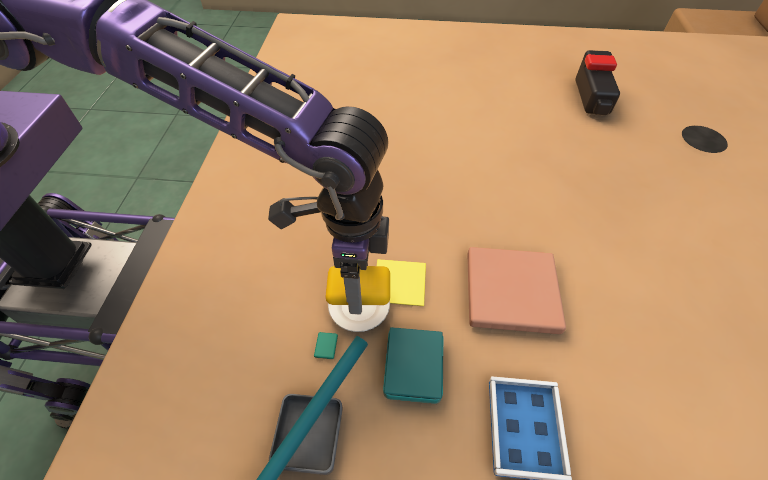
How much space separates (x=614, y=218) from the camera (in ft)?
2.631

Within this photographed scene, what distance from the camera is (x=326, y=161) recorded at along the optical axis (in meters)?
0.395

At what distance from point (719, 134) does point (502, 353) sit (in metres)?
0.739

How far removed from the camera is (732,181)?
0.861m

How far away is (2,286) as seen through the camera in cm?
96.1

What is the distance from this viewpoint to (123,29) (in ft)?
1.227

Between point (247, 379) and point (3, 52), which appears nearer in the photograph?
point (3, 52)

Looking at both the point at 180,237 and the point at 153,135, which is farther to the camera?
the point at 153,135

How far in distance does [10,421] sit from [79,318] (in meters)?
0.682

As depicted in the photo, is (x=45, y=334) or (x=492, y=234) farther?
(x=45, y=334)

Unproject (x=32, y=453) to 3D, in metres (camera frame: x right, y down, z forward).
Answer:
(-0.996, 0.605, 1.248)

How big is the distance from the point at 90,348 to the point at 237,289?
42.00 inches

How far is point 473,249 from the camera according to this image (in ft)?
2.398

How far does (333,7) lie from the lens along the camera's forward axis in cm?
279.5

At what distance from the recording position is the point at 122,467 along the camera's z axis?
1.805 ft

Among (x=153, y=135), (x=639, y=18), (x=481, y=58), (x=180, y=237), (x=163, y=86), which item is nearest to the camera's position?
(x=180, y=237)

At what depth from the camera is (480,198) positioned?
2.728ft

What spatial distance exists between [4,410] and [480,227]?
151.1 cm

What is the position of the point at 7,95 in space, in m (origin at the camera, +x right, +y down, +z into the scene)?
(-0.692, -0.266, 0.809)

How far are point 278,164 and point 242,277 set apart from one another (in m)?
0.271

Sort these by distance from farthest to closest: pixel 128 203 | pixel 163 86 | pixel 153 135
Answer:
pixel 163 86 > pixel 153 135 > pixel 128 203

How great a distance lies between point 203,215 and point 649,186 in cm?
84.6

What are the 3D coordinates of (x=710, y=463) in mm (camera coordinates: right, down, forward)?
(411, 281, 554)
